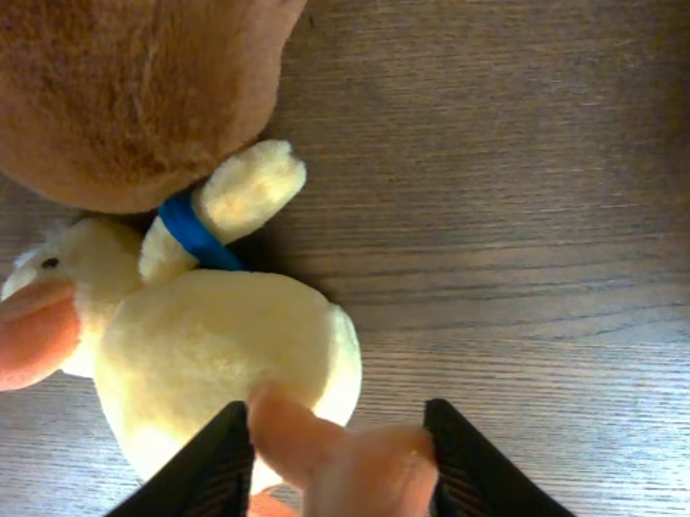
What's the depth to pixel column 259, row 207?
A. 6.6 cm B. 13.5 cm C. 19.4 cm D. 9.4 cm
B. 13.5 cm
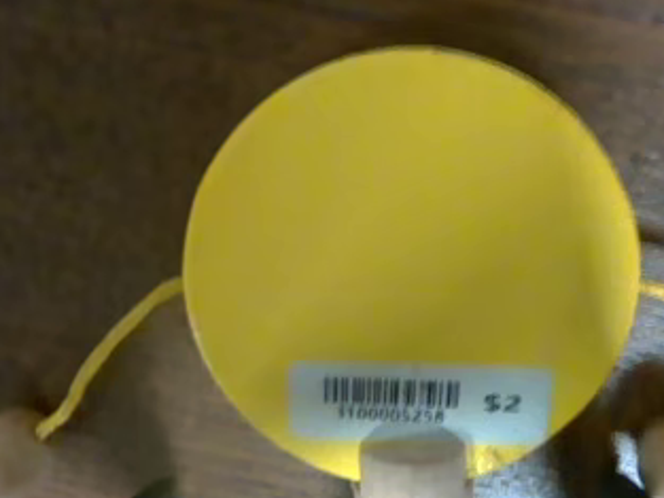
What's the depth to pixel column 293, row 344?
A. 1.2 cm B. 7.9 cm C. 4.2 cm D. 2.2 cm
B. 7.9 cm
